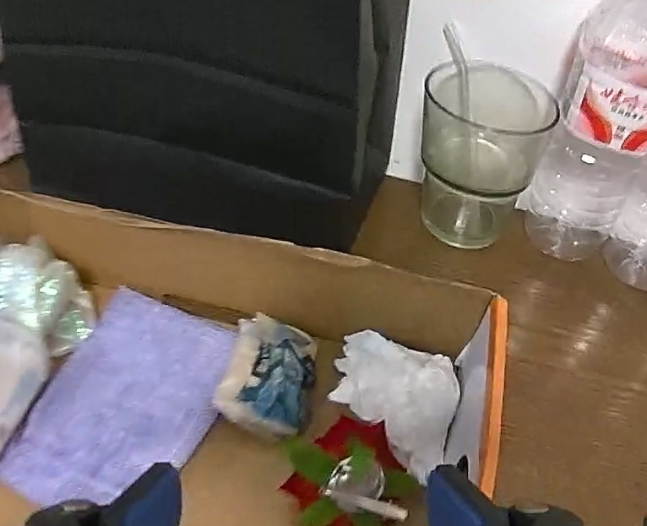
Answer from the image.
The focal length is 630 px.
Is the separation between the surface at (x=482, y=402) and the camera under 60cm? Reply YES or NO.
YES

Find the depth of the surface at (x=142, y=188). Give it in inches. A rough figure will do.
17in.

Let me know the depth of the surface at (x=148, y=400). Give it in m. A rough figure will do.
0.33m from the camera.

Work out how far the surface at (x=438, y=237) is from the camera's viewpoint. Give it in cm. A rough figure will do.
Roughly 44cm.

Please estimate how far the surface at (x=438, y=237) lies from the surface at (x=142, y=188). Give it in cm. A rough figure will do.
Approximately 21cm.

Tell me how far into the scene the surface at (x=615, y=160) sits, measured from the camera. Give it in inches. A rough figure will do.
The surface at (x=615, y=160) sits about 14in away.

